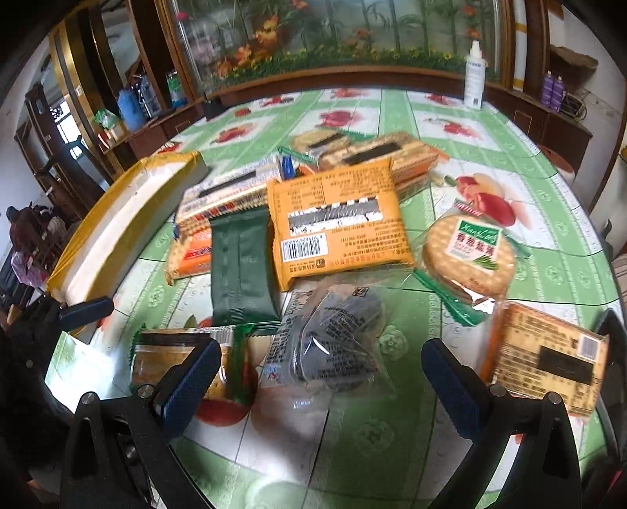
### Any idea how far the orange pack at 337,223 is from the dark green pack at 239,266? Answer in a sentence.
Between the orange pack at 337,223 and the dark green pack at 239,266, the distance is 0.073 m.

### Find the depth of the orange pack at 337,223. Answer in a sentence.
From where the picture was taken, the orange pack at 337,223 is about 0.149 m away.

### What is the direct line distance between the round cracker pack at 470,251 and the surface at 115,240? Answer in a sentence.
The surface at 115,240 lies at a distance from the round cracker pack at 470,251 of about 0.424 m.

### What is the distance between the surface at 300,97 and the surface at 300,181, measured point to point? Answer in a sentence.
The surface at 300,97 and the surface at 300,181 sit about 0.478 m from each other.

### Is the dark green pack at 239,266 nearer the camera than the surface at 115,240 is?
yep

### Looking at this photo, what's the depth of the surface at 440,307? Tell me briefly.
The camera depth at the surface at 440,307 is 0.143 m.

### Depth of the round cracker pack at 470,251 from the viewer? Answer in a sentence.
In camera coordinates, the round cracker pack at 470,251 has a depth of 0.144 m.

